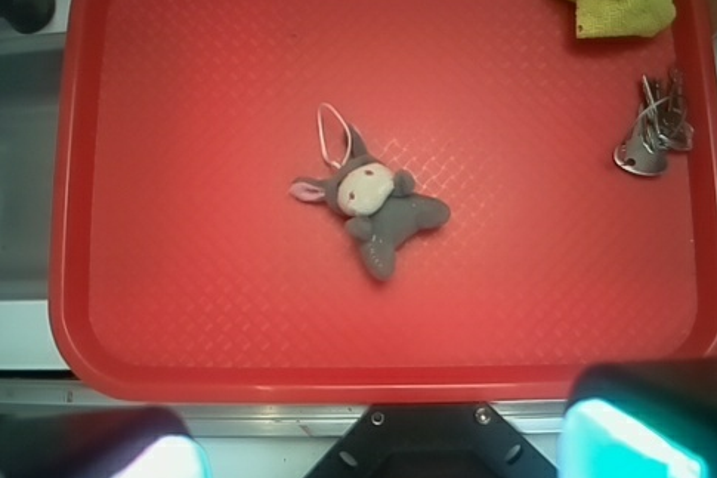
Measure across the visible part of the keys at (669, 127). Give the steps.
True size ≈ 3.6 cm
Edge pixels: (637, 115), (692, 136)
Size in the image = √((692 − 637)² + (136 − 115)²) = 59 px
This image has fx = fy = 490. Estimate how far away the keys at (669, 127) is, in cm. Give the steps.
Depth = focal length × true size / size in the image = 490 × 3.6 / 59 = 29.9 cm
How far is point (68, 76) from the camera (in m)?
0.292
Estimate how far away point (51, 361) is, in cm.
28.9
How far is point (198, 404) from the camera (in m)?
0.288
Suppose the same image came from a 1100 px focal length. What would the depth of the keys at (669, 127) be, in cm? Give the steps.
Depth = focal length × true size / size in the image = 1100 × 3.6 / 59 = 67.1 cm
